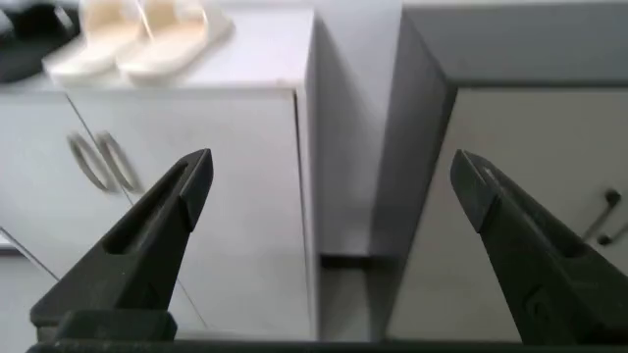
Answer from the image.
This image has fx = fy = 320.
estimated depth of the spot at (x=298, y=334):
75.7 cm
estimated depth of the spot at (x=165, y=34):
41.5 cm
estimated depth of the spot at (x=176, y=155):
38.5 cm
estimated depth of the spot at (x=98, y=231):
48.5 cm
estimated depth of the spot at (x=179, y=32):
42.3 cm
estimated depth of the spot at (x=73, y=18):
45.2 cm
